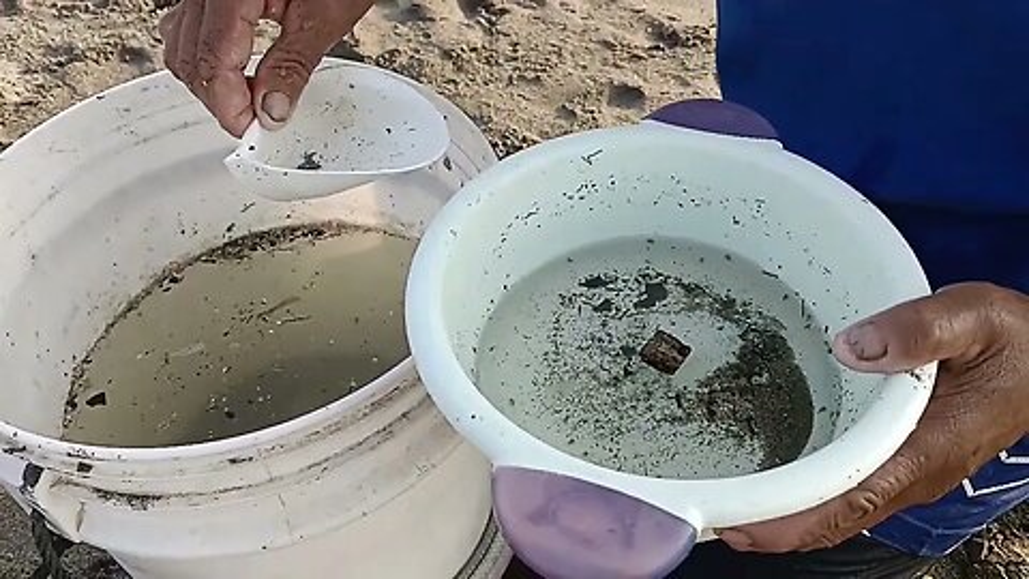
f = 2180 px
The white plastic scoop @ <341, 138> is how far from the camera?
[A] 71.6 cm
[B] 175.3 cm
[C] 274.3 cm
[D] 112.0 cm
[D]
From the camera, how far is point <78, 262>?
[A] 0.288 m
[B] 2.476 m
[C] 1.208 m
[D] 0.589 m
[C]
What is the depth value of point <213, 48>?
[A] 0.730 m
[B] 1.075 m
[B]
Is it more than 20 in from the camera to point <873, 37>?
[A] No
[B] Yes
[B]
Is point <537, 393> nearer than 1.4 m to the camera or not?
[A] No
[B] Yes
[B]
